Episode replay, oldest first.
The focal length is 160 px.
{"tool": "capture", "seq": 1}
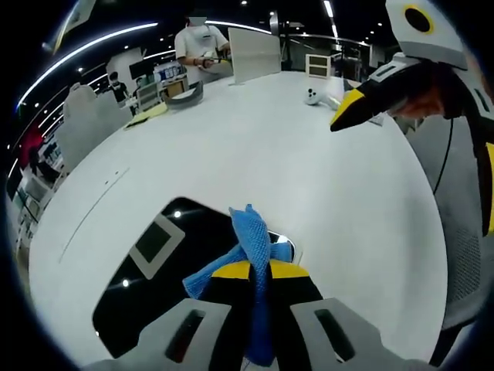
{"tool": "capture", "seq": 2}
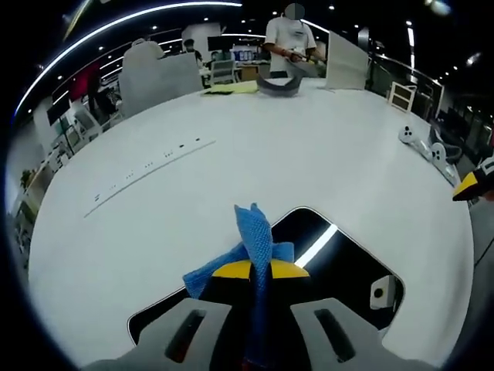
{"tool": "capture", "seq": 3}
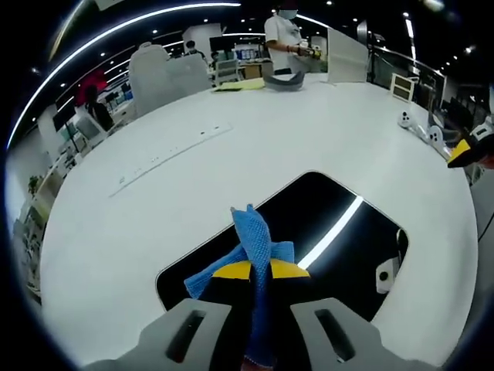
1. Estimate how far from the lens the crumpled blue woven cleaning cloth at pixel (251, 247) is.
0.111 meters
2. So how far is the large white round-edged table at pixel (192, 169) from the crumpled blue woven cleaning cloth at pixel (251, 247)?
0.173 meters
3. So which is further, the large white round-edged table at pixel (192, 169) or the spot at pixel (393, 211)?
the large white round-edged table at pixel (192, 169)
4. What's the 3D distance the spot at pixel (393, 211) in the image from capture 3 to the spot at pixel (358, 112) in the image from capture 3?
0.366 meters
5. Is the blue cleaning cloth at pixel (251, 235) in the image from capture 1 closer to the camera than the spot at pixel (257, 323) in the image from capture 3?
no
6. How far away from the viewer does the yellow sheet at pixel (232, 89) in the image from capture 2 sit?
0.626 meters
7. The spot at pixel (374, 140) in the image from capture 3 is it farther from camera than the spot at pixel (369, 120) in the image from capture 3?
no
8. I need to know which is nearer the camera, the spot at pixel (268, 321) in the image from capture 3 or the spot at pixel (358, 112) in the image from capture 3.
the spot at pixel (268, 321) in the image from capture 3
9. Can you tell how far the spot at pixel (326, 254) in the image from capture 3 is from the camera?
0.126 meters
